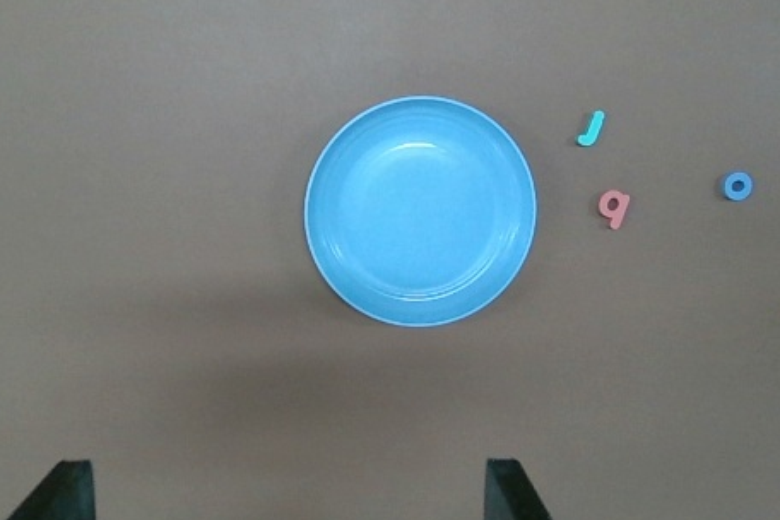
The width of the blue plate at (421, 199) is 19.7 centimetres.
